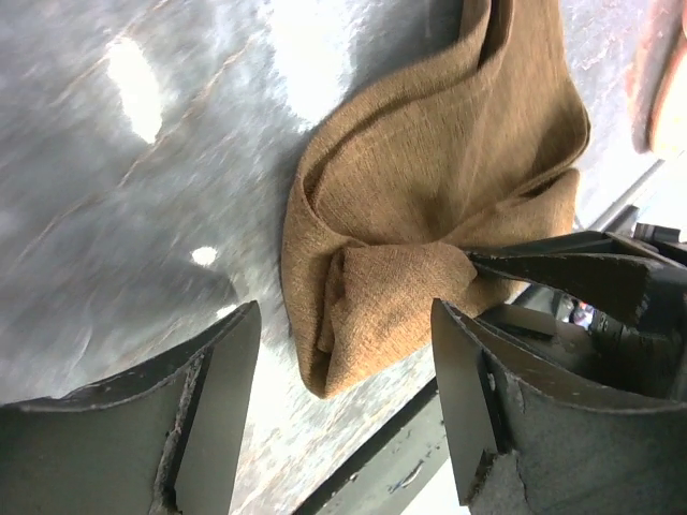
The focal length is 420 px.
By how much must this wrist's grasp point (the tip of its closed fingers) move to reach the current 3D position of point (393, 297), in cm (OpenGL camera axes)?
(1.9, 0.3, -1.8)

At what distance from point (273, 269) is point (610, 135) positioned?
1.155ft

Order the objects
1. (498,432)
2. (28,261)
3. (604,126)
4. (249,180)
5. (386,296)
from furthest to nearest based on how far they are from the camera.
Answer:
(604,126) → (386,296) → (249,180) → (28,261) → (498,432)

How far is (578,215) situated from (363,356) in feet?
1.044

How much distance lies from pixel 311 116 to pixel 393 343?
0.312 ft

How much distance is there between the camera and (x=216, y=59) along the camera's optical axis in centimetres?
11.7

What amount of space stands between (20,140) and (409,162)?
5.34 inches

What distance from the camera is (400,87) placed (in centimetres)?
16.4

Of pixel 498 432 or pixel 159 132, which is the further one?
pixel 159 132

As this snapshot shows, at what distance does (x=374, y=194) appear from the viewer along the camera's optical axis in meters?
0.180

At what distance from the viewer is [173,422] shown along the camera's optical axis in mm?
76

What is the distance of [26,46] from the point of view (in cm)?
8.9

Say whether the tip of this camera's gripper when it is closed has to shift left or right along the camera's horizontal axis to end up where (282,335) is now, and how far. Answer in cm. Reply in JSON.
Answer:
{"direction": "left", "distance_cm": 2.7}

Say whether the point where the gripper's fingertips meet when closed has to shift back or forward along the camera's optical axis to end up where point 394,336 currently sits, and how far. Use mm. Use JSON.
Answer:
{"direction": "forward", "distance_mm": 25}

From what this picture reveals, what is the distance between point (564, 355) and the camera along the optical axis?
0.175m

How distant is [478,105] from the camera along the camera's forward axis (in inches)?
7.43

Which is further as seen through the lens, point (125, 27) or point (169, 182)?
point (169, 182)

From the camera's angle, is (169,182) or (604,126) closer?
(169,182)

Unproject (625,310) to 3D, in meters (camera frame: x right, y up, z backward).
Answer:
(0.089, -0.017, -0.135)

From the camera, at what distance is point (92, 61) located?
0.098m

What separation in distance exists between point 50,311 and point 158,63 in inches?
2.83

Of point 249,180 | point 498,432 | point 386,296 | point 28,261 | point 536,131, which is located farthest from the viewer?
point 536,131

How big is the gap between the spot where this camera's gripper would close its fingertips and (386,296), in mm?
24

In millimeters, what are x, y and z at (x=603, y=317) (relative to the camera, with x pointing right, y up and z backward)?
(120, -27, -197)

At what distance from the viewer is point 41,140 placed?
9.7 centimetres

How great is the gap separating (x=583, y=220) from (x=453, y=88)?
0.300m

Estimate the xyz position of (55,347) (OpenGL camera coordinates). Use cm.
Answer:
(-8.3, -2.5, -11.7)
